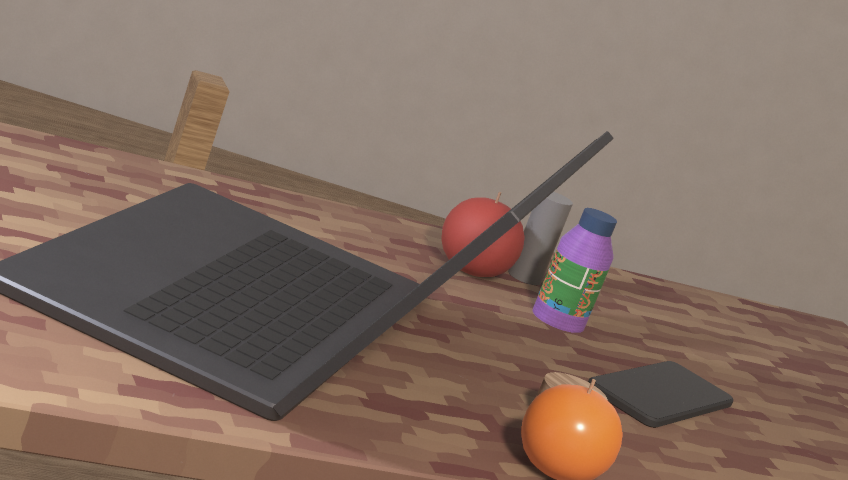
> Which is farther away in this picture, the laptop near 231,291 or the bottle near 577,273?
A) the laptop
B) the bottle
B
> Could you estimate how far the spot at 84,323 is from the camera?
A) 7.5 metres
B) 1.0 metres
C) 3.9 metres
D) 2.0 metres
B
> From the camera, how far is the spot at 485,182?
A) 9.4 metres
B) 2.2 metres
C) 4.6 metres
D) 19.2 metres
C
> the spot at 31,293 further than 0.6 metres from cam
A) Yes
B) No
A
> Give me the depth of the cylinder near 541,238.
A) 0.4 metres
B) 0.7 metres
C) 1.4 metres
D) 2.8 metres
C
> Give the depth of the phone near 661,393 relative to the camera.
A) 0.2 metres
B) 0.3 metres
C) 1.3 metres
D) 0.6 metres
C
